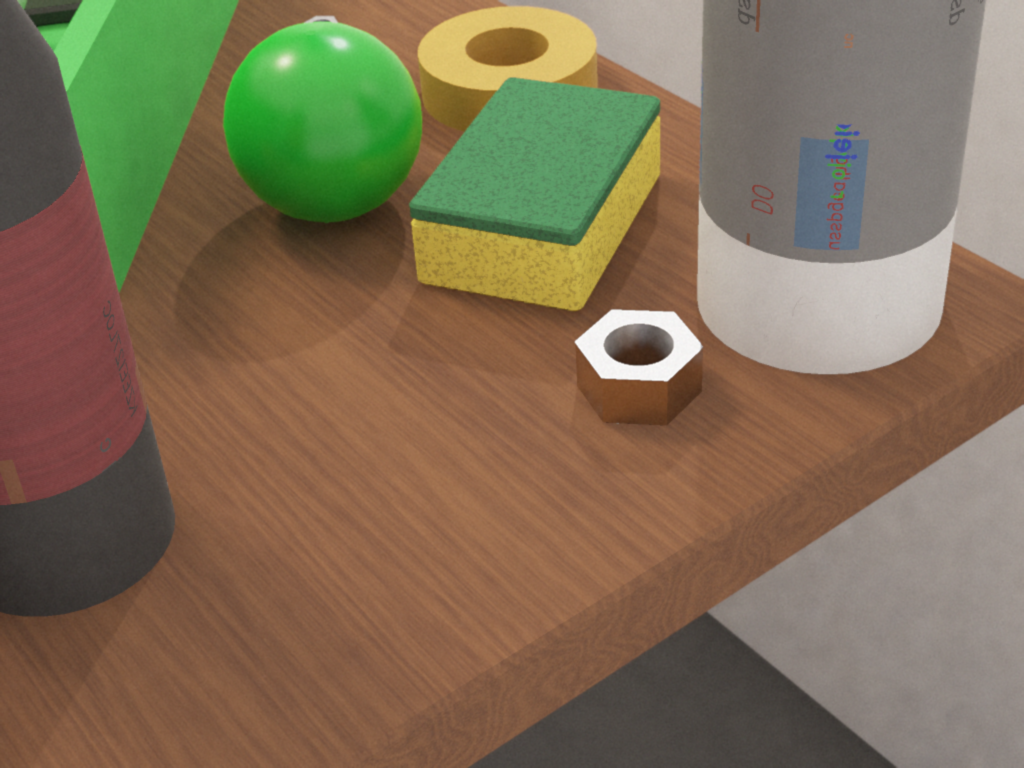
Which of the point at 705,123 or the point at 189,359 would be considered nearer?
the point at 705,123

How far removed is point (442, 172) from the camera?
0.518m

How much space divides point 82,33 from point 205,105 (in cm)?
11.5

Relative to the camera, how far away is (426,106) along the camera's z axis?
0.613 m

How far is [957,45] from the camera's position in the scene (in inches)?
16.56

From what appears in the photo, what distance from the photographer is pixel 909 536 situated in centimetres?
120.9

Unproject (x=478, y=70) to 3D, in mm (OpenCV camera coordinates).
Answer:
(-12, -116, 597)

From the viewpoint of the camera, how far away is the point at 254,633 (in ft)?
1.343

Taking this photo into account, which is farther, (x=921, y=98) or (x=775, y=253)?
(x=775, y=253)

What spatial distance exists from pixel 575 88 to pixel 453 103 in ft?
0.192

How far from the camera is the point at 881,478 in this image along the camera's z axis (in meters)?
0.470

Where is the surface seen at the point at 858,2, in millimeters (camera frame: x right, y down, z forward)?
(87, -96, 402)

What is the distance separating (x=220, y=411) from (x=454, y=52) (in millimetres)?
197

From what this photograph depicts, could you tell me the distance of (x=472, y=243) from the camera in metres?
0.504

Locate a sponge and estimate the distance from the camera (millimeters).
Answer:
(537, 192), 505 millimeters

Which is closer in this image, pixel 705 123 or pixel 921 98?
pixel 921 98

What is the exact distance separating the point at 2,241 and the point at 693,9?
34.17 inches

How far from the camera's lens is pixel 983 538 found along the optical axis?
1.141 m

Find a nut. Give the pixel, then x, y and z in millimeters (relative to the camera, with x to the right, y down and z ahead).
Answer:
(643, 385), at (37, 0, 455)
